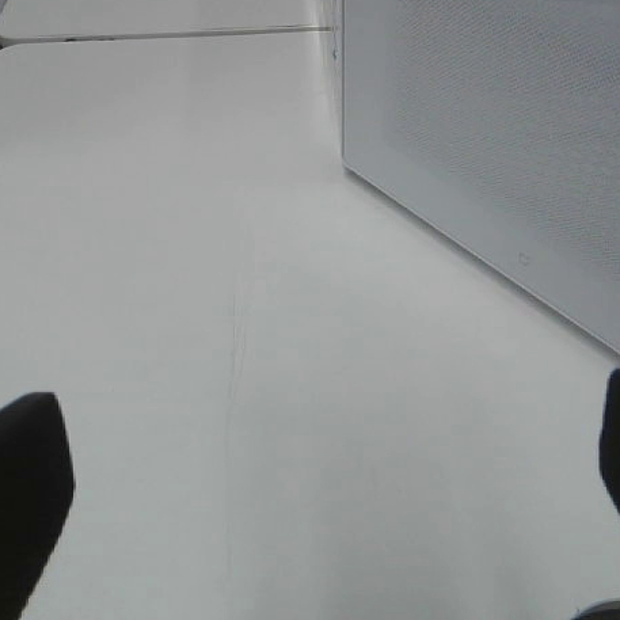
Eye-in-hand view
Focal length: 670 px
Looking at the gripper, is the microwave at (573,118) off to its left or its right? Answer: Right.
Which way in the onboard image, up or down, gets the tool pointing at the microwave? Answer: Up.
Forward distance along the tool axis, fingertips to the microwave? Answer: 25.3cm.
